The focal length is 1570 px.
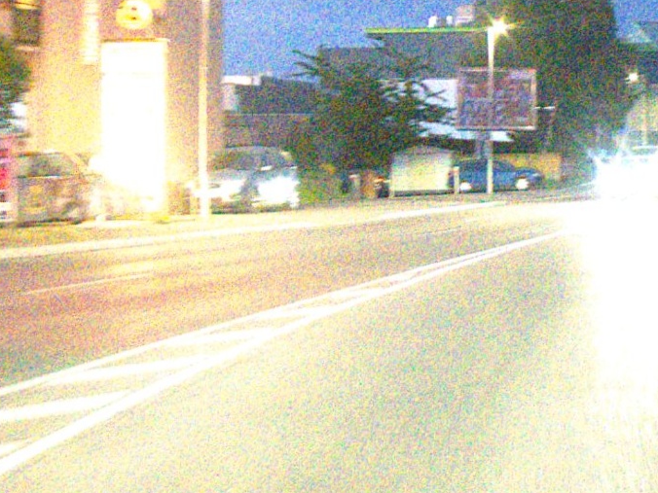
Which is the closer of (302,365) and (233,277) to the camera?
(302,365)

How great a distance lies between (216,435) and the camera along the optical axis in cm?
826

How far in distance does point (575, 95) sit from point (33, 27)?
36.7 metres

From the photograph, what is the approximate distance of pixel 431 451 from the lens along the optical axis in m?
7.99

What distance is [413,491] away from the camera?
23.0 feet

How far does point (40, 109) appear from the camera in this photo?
4144 centimetres

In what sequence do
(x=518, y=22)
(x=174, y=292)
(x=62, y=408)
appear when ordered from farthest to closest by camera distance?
1. (x=518, y=22)
2. (x=174, y=292)
3. (x=62, y=408)

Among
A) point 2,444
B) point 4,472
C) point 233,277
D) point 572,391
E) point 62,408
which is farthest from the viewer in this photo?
point 233,277

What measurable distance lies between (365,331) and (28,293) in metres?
5.16

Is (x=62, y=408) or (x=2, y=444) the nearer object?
(x=2, y=444)

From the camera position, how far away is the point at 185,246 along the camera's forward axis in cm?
2494

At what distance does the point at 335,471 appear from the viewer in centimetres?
738

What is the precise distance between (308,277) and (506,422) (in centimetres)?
989

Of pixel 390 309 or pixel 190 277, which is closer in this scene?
pixel 390 309

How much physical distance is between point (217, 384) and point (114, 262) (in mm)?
11387

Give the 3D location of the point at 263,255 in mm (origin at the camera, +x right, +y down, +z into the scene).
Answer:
(-928, 121, 22771)

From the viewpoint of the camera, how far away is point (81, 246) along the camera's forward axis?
24768 mm

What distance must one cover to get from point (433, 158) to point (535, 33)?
7390 mm

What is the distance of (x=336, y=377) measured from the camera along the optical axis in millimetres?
10443

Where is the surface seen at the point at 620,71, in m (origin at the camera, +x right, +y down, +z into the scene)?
(14.77, -8.47, 78.68)

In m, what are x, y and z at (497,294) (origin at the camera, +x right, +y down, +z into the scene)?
(1.75, 0.47, 16.20)

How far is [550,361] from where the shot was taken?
37.1ft

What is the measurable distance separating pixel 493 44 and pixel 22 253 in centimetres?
5216
